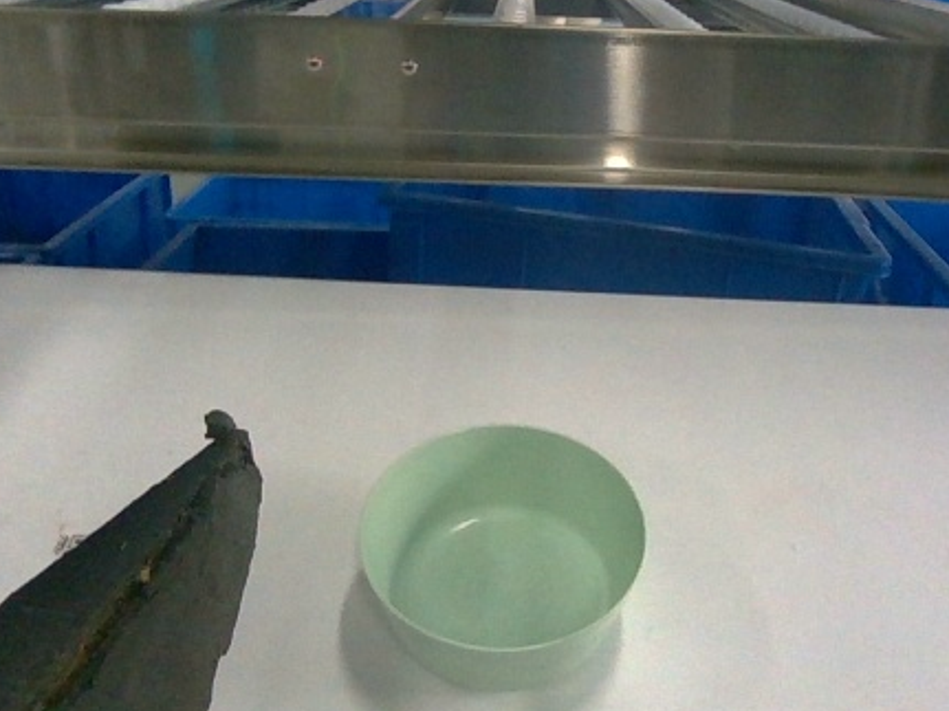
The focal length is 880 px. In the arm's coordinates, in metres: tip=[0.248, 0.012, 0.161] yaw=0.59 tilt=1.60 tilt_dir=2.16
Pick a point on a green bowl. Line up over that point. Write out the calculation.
Green bowl: pixel (503, 547)
Going straight down, the gripper lands: below the image
Gap right in the image ≈ -0.025 m
Gap up in the image ≈ 0.220 m
Image right, in the arm's axes = (cos(yaw), sin(yaw)) = (cos(0.59), sin(0.59)) = (0.831, 0.556)
Image up, in the arm's axes = (-sin(yaw), cos(yaw)) = (-0.556, 0.831)
Move = gap right × image right + gap up × image up = -0.025 × (0.831, 0.556) + 0.220 × (-0.556, 0.831) = (-0.143, 0.169) m
Goal = tip + move = (0.248, 0.012) + (-0.143, 0.169) = (0.105, 0.181) m
Length of the move = √((-0.143)² + 0.169²) = 0.221 m
Lined up to begin with (within 0.02 m)? 0.221 ≥ 0.02, so no
